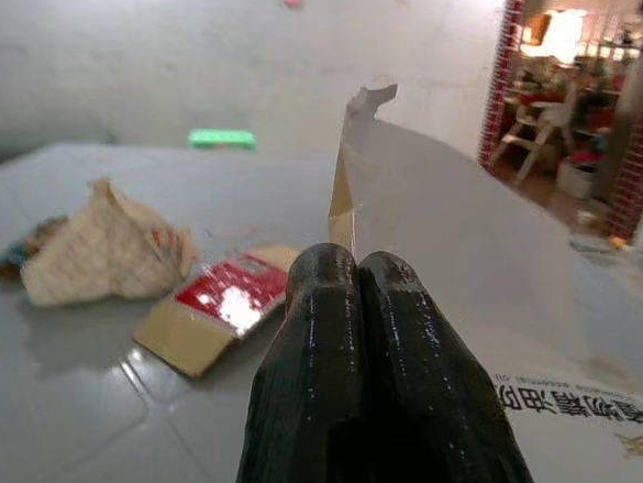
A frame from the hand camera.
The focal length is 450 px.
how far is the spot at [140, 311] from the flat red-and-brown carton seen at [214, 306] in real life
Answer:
0.059m
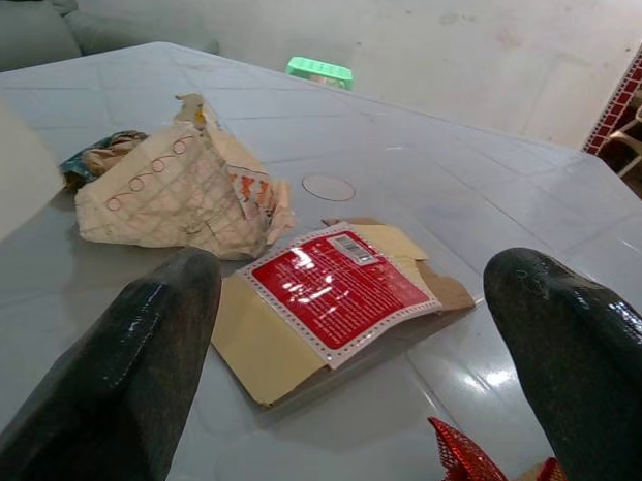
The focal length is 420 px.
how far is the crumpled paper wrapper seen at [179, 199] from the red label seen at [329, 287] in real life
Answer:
0.096m
